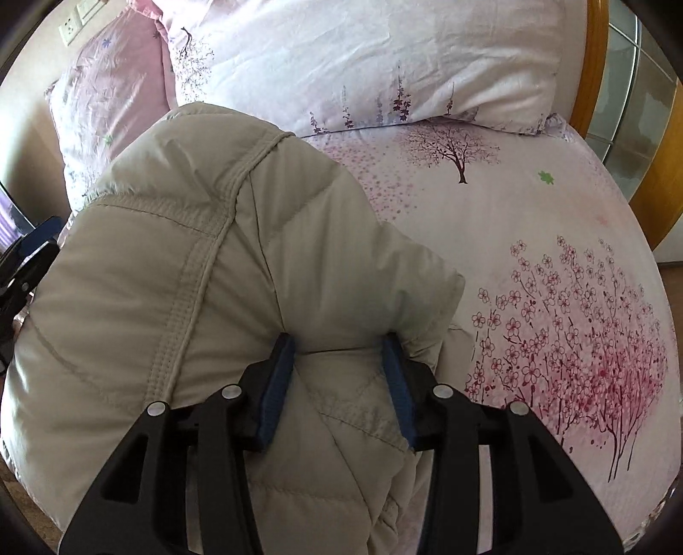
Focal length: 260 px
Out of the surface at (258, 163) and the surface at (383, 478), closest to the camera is the surface at (383, 478).
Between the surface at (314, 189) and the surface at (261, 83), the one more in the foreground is the surface at (314, 189).
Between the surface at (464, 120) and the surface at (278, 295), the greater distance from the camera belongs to the surface at (464, 120).
